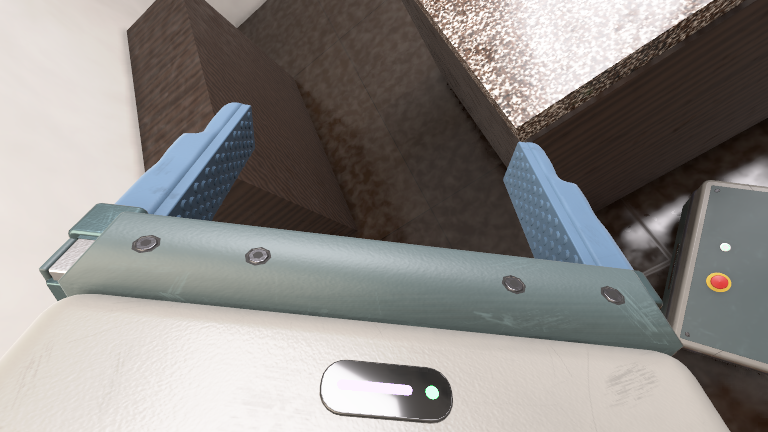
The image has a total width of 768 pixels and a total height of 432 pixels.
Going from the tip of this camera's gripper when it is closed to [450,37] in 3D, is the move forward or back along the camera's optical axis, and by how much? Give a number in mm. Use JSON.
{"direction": "forward", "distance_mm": 588}

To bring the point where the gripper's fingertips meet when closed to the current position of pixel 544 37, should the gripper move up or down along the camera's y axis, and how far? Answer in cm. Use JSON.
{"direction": "up", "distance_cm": 28.3}

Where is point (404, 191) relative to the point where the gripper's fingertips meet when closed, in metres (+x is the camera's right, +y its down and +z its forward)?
(0.092, -0.080, 1.527)

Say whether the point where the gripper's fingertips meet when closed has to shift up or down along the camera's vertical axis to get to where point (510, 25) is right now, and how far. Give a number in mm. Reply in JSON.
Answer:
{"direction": "up", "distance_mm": 323}

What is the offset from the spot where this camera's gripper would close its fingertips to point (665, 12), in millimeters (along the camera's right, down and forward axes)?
(435, -284, 417)

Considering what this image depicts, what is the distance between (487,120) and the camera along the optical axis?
1.10 metres

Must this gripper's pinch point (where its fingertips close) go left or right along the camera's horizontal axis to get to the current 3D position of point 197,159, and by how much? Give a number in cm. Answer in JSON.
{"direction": "left", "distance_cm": 5.8}

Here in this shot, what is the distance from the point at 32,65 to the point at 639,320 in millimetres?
1652

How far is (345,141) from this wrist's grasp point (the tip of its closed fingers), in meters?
1.80

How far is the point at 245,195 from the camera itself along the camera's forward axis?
1.21 m

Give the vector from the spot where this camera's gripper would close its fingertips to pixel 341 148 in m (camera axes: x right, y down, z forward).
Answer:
(-0.219, -0.316, 1.759)

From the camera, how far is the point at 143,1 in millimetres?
1949

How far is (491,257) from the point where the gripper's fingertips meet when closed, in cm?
9.3

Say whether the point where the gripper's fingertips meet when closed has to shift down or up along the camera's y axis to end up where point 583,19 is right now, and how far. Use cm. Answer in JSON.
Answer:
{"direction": "up", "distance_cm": 30.3}

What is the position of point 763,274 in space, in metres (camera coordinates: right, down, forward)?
(0.902, 0.139, 0.888)

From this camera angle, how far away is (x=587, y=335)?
2.65 inches

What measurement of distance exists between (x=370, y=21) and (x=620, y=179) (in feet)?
5.13

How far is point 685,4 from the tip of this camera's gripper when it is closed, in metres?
0.68

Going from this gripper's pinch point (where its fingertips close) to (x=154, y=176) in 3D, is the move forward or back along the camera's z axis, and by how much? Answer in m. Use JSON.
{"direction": "back", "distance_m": 0.055}

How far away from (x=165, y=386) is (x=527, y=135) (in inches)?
27.96
